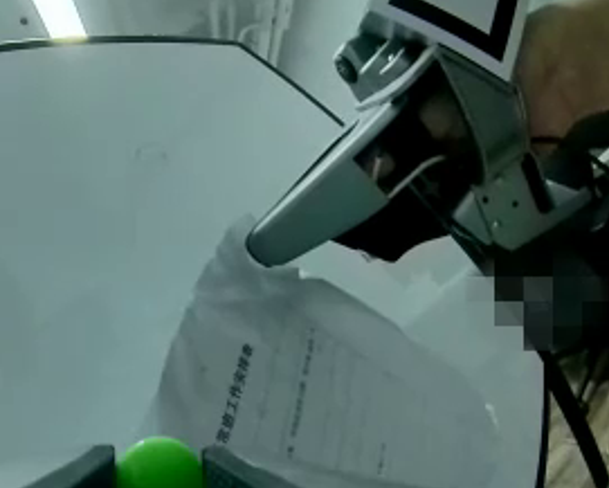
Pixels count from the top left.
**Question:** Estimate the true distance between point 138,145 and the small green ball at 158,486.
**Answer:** around 302 millimetres

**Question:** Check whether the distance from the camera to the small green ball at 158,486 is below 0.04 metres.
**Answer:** nope

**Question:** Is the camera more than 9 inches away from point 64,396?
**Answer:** nope

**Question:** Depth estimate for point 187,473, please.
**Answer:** around 91 millimetres

